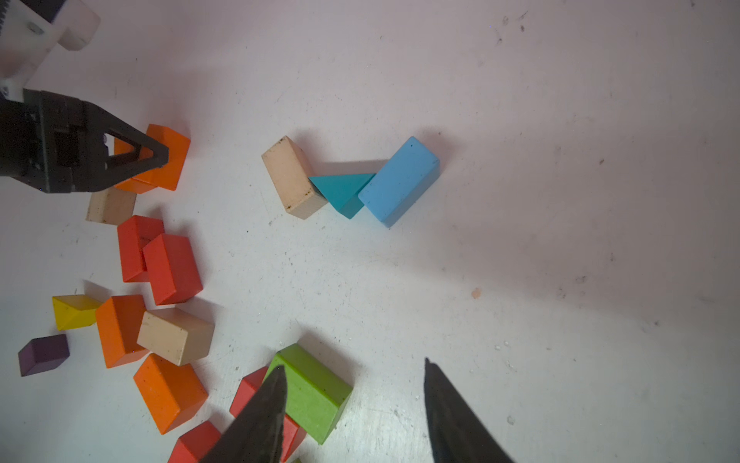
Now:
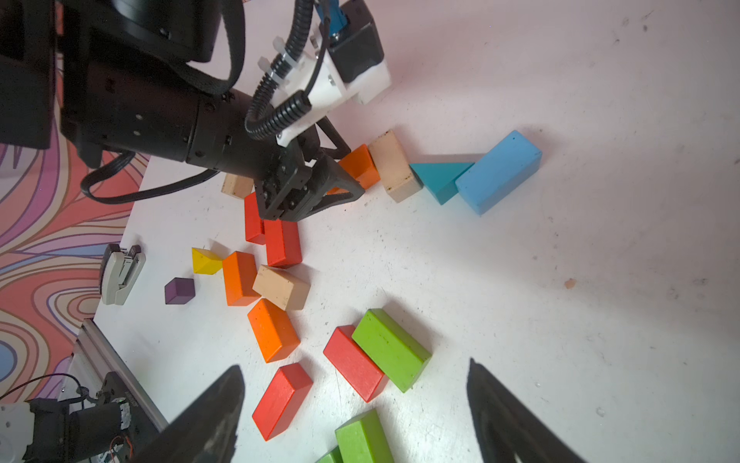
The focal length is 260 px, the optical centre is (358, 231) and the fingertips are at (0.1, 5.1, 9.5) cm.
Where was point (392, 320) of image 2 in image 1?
[308, 356]
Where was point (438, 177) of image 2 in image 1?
[339, 191]
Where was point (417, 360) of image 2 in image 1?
[333, 405]
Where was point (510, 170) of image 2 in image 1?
[410, 181]
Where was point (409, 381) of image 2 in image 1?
[326, 429]
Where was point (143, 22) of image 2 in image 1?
out of view
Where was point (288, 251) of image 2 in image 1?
[181, 288]
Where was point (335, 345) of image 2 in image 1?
[243, 400]
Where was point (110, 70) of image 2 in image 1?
out of view
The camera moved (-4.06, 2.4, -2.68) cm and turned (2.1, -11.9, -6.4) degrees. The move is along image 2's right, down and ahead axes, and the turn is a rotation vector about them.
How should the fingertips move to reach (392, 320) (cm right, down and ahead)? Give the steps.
Match in image 1: (308, 356)
Lens distortion: small
Without the rotation = (308, 356) rotated by (-2.1, 11.9, 6.4) degrees = (348, 361)
Disparity in x = 348 − 392 = -44 px
Pixels from centre = 348 − 358 = -10 px
Depth = (focal length × move right − pixels from centre × move ahead) / disparity = (260 × (-4.06) − (-10) × (-2.68)) / (-44) = (-1055.6 − 26.8) / (-44) = -1082.4 / (-44) = 24.6 cm
Right of the camera ≈ 3.2 cm
Down from the camera ≈ 7.9 cm
From the fingertips = (right, down, depth) − fingertips = (3.2, 7.9, 24.6) − (0.1, 5.1, 9.5) = (3.1, 2.8, 15.1) cm
Is that point where the fingertips would close? no
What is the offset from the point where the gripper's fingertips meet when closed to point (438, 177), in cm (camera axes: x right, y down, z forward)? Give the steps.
Match in image 1: (339, 191)
Lens distortion: small
Without the rotation = (339, 191) rotated by (-2.1, 11.9, 6.4) degrees = (397, 202)
Disparity in x = 397 − 438 = -41 px
Pixels from centre = 397 − 358 = 39 px
Depth = (focal length × move right − pixels from centre × move ahead) / disparity = (260 × (-4.06) − 39 × (-2.68)) / (-41) = (-1055.6 − (-104.52)) / (-41) = -951.08 / (-41) = 23.2 cm
Right of the camera ≈ 7.1 cm
Down from the camera ≈ -4.5 cm
From the fingertips = (right, down, depth) − fingertips = (7.1, -4.5, 23.2) − (0.1, 5.1, 9.5) = (7.0, -9.6, 13.7) cm
Is that point where the fingertips would close? no
